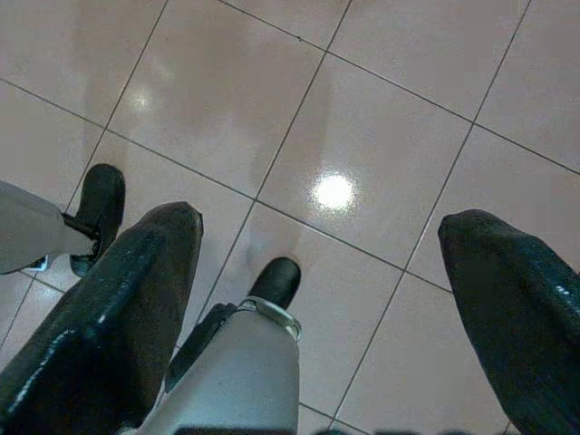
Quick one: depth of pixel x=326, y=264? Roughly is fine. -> About 64 cm.
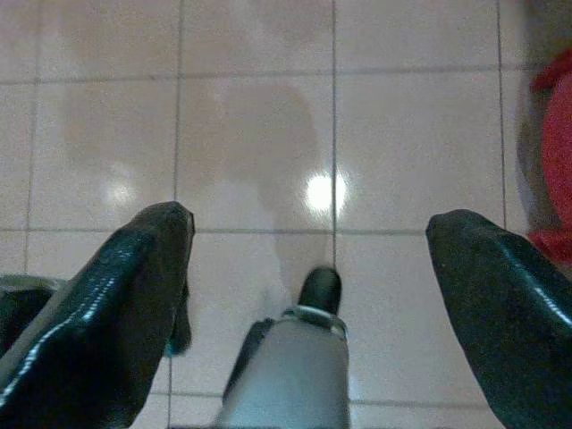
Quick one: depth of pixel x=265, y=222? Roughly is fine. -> About 65 cm.
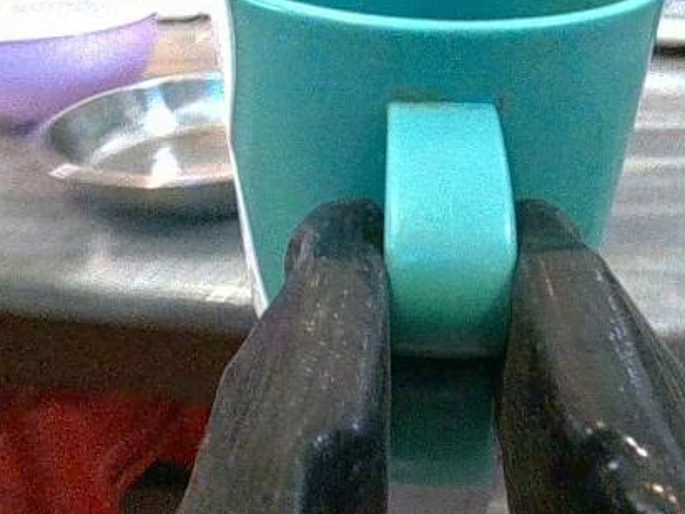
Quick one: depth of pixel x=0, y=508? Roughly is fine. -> About 61 cm.
